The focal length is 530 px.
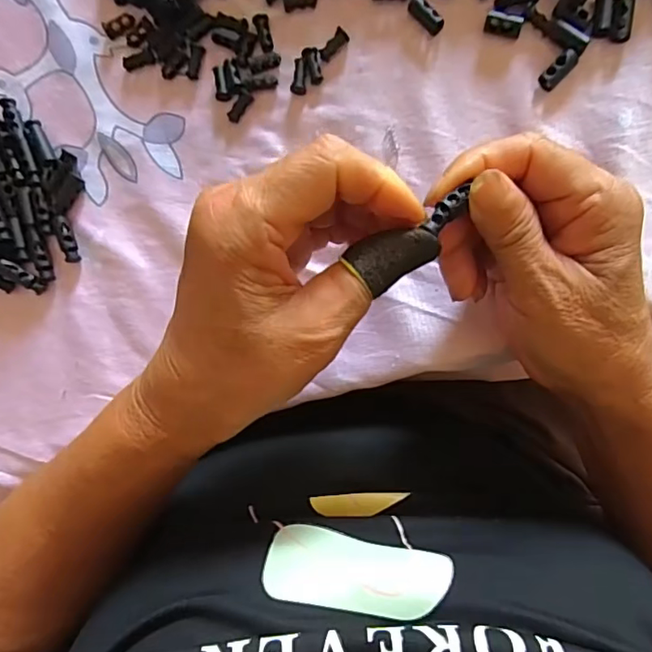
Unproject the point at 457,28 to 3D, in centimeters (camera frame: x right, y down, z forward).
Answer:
(6.8, -14.8, 28.6)

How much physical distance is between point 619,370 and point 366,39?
209 millimetres

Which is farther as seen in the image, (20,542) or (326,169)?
(20,542)

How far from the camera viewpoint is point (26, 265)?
32.0 centimetres

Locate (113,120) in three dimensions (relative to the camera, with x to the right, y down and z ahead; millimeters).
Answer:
(-115, -110, 320)

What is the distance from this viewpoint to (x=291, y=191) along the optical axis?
18.6 centimetres

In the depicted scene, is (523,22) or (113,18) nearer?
(523,22)

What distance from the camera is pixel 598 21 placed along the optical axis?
10.54 inches

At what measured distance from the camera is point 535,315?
0.21 m

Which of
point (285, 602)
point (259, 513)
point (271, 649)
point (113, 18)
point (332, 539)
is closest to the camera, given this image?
point (271, 649)

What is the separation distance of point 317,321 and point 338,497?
0.11 m

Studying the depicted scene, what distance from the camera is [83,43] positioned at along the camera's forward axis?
32.4cm

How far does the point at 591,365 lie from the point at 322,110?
0.622 ft

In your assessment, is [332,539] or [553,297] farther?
[332,539]

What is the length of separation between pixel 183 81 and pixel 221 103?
25 millimetres

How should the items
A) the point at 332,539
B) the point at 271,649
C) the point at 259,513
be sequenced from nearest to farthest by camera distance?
the point at 271,649
the point at 332,539
the point at 259,513

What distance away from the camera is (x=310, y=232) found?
0.777ft

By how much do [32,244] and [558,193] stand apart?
279 mm

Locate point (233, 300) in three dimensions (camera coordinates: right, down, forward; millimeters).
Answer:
(-31, -8, 189)

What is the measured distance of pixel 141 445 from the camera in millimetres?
212

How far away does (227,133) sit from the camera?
0.31 m

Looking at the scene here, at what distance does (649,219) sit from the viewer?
265 mm

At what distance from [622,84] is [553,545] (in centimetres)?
22.6
